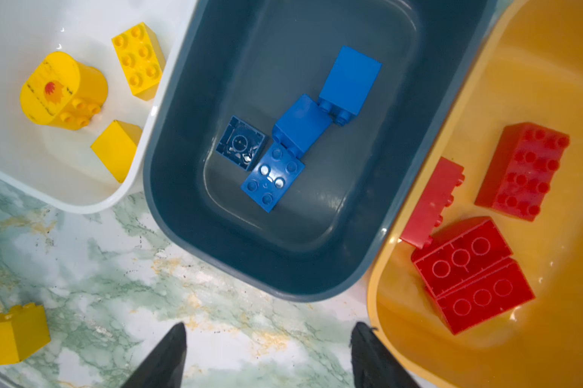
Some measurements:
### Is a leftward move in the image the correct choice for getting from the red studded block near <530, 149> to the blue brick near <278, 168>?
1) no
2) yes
2)

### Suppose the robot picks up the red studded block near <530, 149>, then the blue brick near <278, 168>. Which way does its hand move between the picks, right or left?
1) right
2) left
2)

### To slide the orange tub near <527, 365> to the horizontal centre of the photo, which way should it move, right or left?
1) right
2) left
2)

